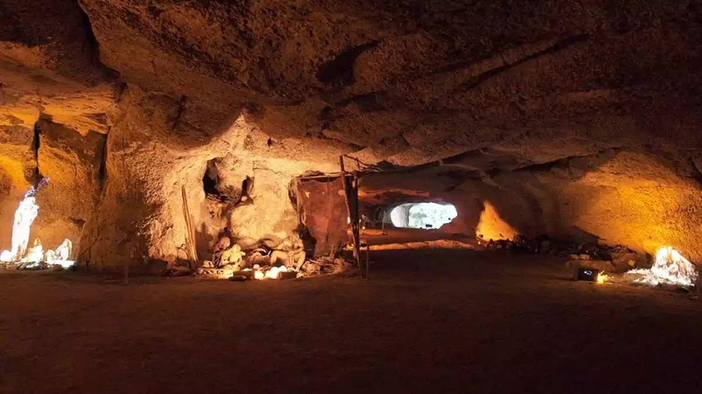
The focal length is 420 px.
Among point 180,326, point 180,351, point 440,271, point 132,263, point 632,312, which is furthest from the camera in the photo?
point 440,271

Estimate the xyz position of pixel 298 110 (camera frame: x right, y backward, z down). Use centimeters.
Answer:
(-81, -641, -134)

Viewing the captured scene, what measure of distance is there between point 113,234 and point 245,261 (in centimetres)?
246

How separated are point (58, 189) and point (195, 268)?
3.56 meters

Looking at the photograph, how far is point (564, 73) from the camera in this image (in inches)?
194

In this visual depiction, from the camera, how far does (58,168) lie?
335 inches

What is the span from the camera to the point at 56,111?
288 inches

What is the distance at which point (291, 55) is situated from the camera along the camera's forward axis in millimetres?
4969

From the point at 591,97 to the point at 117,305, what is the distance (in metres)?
6.56

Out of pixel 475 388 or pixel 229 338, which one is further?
pixel 229 338

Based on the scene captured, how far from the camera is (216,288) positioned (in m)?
6.37

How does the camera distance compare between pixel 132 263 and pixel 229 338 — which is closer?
pixel 229 338

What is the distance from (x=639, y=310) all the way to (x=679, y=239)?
4.10m

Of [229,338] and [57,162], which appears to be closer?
[229,338]

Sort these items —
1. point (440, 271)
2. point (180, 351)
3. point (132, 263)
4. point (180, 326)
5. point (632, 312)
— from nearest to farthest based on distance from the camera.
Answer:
point (180, 351) < point (180, 326) < point (632, 312) < point (132, 263) < point (440, 271)

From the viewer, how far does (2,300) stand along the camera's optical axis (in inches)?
206

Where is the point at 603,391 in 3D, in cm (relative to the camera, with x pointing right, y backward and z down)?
(175, -288, 135)

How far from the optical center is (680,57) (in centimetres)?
444

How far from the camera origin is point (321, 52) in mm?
4836

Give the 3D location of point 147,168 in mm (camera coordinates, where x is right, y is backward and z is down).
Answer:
(-3627, -7445, -507)

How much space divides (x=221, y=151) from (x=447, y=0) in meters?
5.46

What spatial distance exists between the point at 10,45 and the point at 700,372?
7.38 metres

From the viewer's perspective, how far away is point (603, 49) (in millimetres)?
4445
